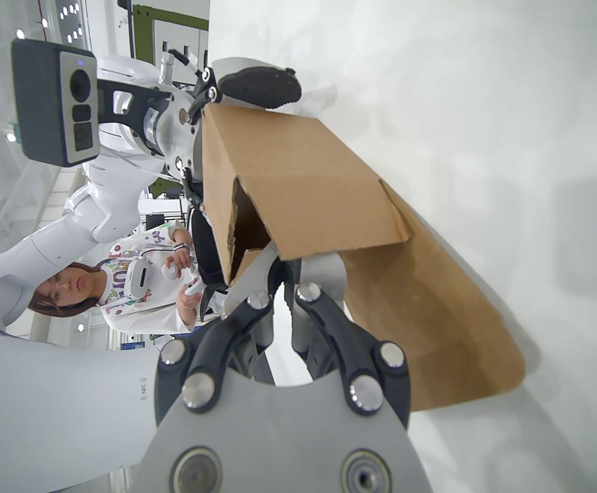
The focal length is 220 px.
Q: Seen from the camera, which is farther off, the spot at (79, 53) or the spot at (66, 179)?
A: spot at (66, 179)
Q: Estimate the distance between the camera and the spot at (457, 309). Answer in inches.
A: 3.6
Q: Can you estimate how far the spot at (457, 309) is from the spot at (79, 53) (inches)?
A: 9.1
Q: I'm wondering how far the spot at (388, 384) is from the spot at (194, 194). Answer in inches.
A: 7.2
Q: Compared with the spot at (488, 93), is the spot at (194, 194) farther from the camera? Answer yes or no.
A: Yes
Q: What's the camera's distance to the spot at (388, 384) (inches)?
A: 2.4
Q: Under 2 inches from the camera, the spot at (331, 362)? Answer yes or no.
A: No
